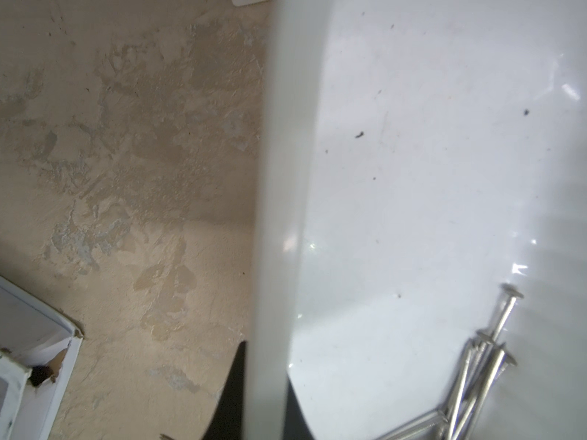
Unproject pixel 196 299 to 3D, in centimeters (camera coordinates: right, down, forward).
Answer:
(-6.9, 5.2, 16.8)

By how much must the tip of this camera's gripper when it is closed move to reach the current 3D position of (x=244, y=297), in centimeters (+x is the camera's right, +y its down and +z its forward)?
(-2.2, 0.1, 7.1)

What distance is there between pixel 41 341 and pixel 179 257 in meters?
0.108

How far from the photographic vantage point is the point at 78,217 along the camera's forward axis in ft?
0.538

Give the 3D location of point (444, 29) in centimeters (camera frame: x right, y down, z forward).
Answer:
(5.6, -6.7, 9.9)

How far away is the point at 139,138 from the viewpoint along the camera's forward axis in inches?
6.21

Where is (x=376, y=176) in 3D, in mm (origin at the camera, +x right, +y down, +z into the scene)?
(35, -18, 113)

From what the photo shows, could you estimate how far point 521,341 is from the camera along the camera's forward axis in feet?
0.503

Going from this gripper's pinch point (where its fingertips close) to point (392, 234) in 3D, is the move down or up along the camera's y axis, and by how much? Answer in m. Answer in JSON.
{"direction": "up", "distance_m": 0.042}

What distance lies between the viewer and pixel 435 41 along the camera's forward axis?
0.328 feet

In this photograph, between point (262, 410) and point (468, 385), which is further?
point (468, 385)

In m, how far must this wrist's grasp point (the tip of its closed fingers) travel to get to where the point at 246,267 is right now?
0.075

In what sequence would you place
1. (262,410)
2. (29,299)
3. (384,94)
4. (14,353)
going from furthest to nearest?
(29,299)
(14,353)
(384,94)
(262,410)

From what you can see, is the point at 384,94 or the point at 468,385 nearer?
the point at 384,94

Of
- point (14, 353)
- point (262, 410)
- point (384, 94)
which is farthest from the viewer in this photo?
point (14, 353)

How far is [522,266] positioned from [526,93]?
81 millimetres

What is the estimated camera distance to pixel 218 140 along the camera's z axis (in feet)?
0.516

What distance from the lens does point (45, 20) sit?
0.494ft

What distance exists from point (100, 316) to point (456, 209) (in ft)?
0.778

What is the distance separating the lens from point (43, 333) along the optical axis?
6.11 inches

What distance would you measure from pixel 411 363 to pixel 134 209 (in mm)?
196

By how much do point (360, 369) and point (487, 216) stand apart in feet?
0.314

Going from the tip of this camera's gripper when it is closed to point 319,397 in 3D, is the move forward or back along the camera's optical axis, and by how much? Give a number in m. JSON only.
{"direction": "forward", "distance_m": 0.043}

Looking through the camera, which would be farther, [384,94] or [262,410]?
[384,94]

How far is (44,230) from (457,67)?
0.268 meters

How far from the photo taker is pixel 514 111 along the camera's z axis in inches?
4.54

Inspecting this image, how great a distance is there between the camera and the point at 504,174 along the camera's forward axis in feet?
0.406
